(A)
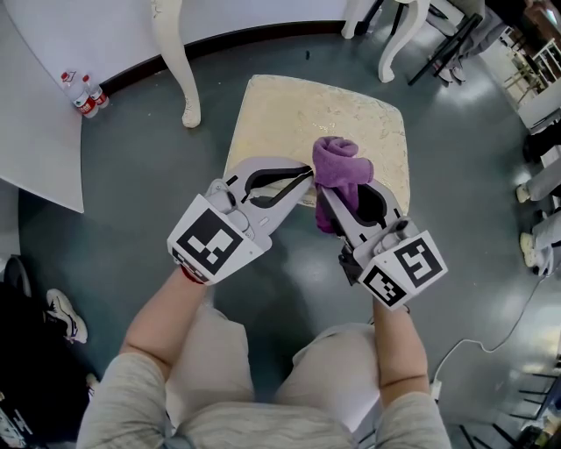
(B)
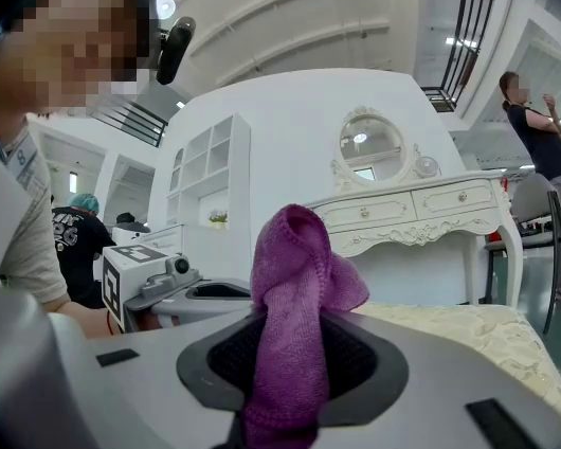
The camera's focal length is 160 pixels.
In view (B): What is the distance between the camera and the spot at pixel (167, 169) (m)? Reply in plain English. Roughly 2.267m.
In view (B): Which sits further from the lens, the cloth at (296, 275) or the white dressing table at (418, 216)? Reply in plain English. The white dressing table is more distant.
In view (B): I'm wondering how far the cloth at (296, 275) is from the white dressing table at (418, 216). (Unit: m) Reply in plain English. approx 0.634m
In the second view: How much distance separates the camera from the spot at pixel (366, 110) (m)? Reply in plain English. Estimated at 0.985m.
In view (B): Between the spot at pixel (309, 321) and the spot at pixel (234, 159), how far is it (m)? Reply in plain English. It comes to 1.380m.
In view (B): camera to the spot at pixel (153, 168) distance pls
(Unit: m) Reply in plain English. 2.612m.
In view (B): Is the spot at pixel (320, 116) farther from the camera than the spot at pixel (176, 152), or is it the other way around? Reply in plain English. The spot at pixel (176, 152) is further.
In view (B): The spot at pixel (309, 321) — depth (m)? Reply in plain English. Maybe 0.080m.
